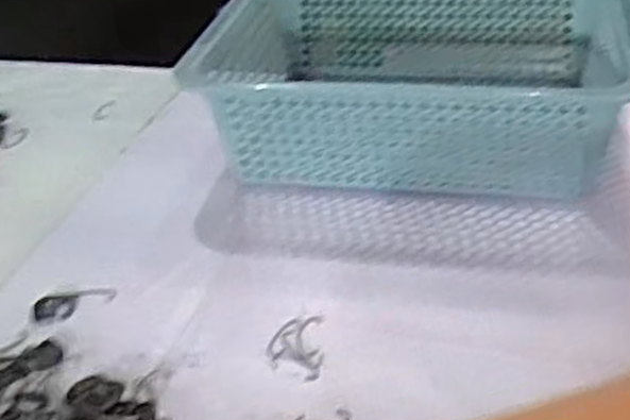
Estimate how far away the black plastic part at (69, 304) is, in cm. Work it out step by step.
Endpoints: (30, 311), (116, 294)
Real span ≈ 6.7 cm
Span in pixels = √((116 - 30)² + (311 - 294)²) = 88 px
Focal length ≈ 820 px
Distance = focal length × real span / span in pixels = 820 × 6.7 / 88 = 62.4 cm
